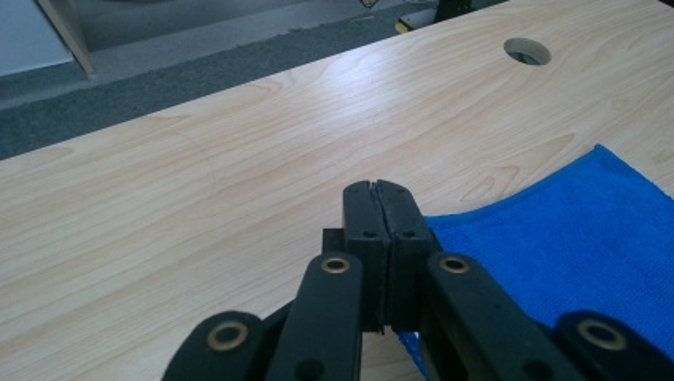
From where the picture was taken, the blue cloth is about 23.1 centimeters away.
